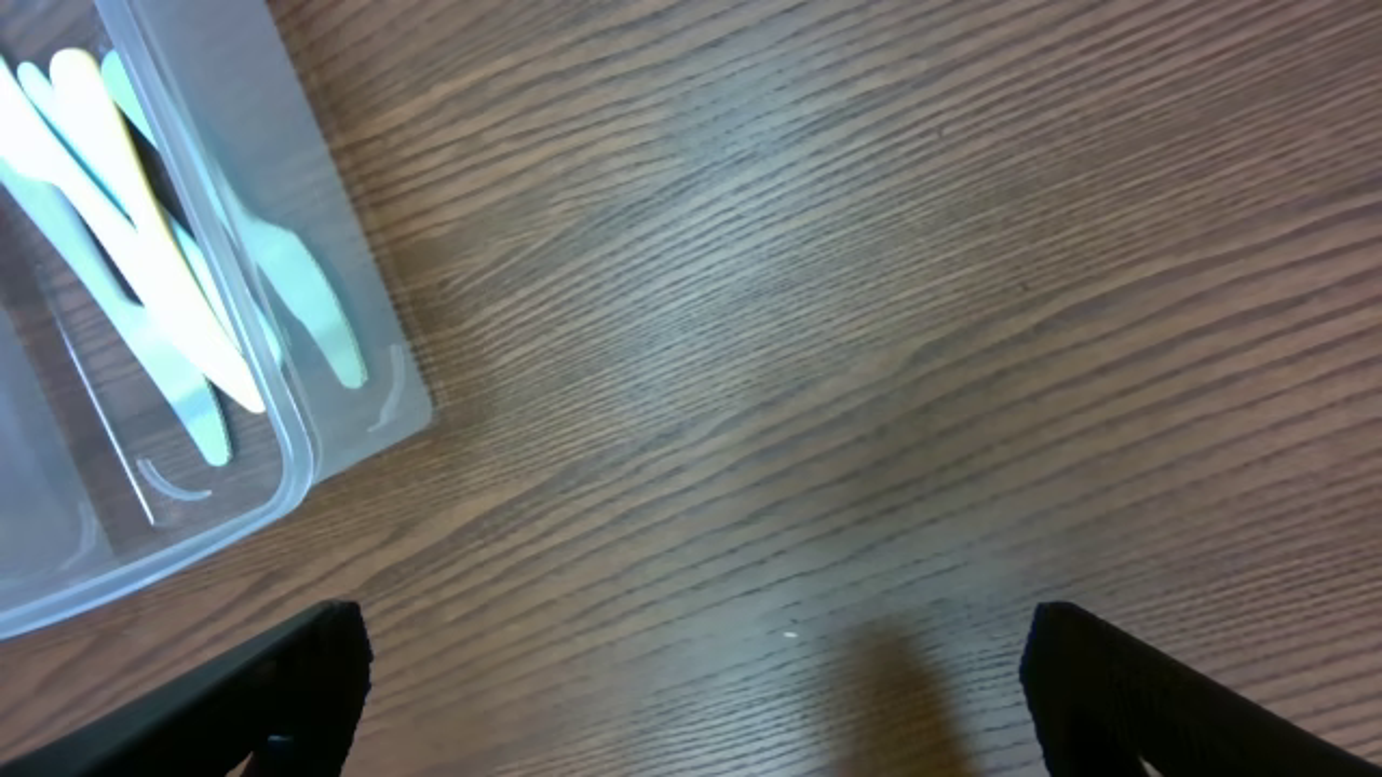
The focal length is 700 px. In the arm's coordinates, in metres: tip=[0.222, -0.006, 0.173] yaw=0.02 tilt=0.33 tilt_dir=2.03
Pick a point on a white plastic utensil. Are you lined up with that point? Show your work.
White plastic utensil: pixel (275, 249)
Spot straight below the gripper: (755, 412)
Offset right in the image ≈ -0.210 m
Offset up in the image ≈ 0.065 m
Image right, in the arm's axes = (cos(yaw), sin(yaw)) = (cos(0.02), sin(0.02)) = (1.000, 0.020)
Image up, in the arm's axes = (-sin(yaw), cos(yaw)) = (-0.020, 1.000)
Move = offset right * image right + offset up * image up = -0.210 * (1.000, 0.020) + 0.065 * (-0.020, 1.000) = (-0.211, 0.061) m
Target = tip + move = (0.222, -0.006) + (-0.211, 0.061) = (0.011, 0.055) m
Length of the move = sqrt((-0.211)^2 + 0.061^2) = 0.220 m
Lined up (within 0.02 m)? 0.220 >= 0.02, so no
